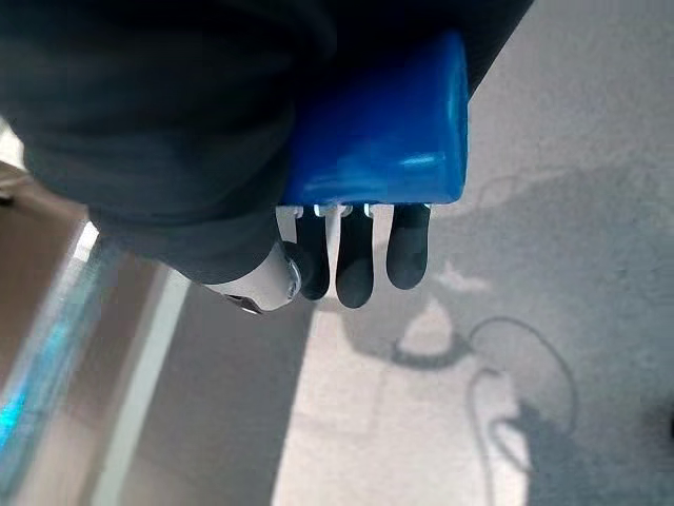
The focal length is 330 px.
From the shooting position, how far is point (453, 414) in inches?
15.79

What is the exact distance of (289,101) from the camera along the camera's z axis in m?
0.068

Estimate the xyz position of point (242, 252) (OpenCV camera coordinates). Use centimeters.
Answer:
(-1.9, -0.4, 8.2)

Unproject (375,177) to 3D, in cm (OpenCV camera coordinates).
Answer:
(1.4, -2.3, 8.3)

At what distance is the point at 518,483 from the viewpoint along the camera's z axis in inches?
14.04

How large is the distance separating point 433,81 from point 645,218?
0.457 m

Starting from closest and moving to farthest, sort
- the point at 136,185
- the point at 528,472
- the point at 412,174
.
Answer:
the point at 136,185, the point at 412,174, the point at 528,472

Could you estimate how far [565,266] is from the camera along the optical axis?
395mm

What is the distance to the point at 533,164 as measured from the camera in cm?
44.2

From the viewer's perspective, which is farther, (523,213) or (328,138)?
(523,213)

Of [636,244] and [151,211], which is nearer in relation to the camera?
[151,211]

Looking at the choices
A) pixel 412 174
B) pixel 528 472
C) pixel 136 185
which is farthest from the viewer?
pixel 528 472

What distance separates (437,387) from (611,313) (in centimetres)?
20.6

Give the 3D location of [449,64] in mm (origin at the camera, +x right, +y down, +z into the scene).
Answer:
(27, -44, 72)

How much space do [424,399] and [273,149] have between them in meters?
0.421

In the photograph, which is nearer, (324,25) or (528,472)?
(324,25)

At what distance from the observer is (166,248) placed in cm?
7.1

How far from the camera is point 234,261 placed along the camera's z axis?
0.273 feet

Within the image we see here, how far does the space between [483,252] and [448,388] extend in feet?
0.590

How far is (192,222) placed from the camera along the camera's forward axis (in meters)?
0.064

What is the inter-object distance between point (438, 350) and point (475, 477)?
141mm

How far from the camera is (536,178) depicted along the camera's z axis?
0.436 meters
